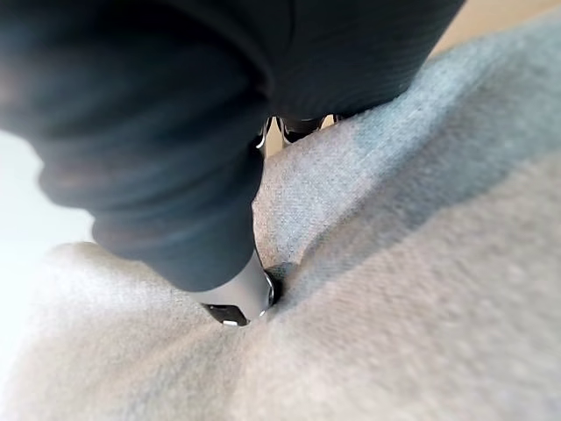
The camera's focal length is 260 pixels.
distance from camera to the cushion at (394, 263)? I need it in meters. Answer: About 0.081 meters from the camera.
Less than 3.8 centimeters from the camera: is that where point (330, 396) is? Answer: nope
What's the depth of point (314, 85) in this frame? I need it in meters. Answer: Roughly 0.075 meters.
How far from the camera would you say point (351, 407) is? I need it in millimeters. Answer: Estimated at 72 millimeters.
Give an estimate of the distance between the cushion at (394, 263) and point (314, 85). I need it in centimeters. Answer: They're about 5.8 centimeters apart.
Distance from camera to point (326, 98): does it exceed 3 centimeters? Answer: yep
